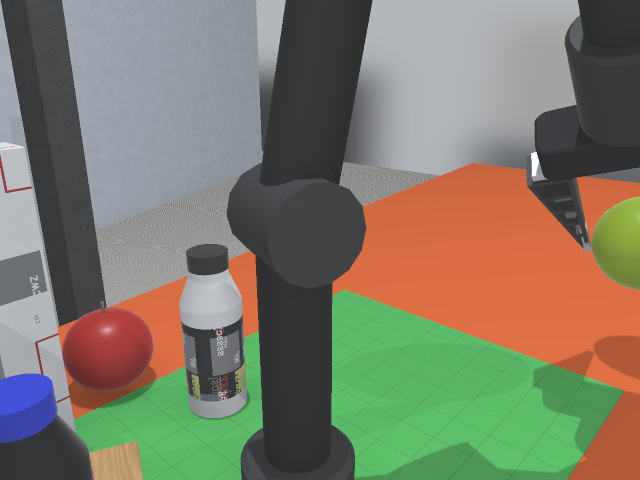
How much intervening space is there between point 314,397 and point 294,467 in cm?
4.7

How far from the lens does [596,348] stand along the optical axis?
51.1 centimetres

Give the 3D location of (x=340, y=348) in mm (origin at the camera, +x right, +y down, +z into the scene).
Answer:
(19, 102, 510)

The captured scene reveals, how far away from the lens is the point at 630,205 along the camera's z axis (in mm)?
440

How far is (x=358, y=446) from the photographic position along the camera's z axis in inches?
15.08

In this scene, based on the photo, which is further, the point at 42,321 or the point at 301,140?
the point at 42,321

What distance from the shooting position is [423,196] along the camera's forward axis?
1.048 metres

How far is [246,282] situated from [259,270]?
0.385 metres

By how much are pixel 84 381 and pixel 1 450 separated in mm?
209

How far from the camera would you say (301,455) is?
307mm

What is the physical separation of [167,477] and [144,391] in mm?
105

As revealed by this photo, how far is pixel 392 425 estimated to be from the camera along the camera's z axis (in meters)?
0.405

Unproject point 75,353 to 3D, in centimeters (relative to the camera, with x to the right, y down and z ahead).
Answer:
(-18.8, 8.7, 41.5)

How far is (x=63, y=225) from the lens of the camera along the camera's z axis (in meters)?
1.848

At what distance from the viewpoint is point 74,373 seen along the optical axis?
420 mm

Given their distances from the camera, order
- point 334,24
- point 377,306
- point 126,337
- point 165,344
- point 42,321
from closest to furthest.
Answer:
point 334,24, point 42,321, point 126,337, point 165,344, point 377,306

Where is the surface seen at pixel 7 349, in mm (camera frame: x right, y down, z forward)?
(-194, 68, 336)

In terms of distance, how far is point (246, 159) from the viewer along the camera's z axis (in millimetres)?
5128

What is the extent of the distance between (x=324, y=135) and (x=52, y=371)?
0.826 feet

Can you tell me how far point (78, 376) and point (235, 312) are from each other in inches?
5.41

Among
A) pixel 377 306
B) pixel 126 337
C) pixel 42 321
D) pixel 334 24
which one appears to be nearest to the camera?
pixel 334 24

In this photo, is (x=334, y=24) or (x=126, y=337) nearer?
(x=334, y=24)

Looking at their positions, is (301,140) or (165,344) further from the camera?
(165,344)
